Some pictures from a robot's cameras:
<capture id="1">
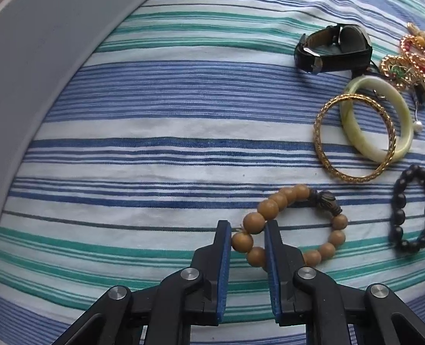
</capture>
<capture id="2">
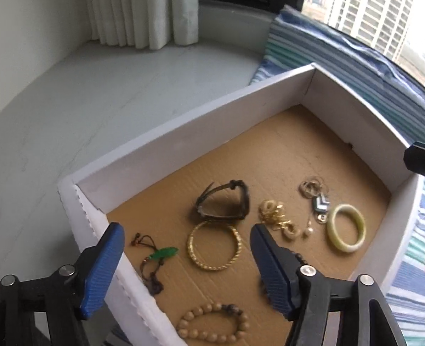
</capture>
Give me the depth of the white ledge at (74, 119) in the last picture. It's about 14.0in away.
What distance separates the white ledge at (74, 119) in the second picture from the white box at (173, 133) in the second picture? About 10.2in, straight-line.
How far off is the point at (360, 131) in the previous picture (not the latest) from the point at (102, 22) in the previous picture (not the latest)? roughly 8.7in
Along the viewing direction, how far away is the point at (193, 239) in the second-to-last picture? Estimated at 5.4in.
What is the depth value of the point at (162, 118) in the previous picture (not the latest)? 6.0in or so.
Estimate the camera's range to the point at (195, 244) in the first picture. Depth: 5.4in.
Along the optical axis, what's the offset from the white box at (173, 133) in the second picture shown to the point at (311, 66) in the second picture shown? By about 4.6in.
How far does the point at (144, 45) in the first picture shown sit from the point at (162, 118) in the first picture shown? My estimate is 2.8in.
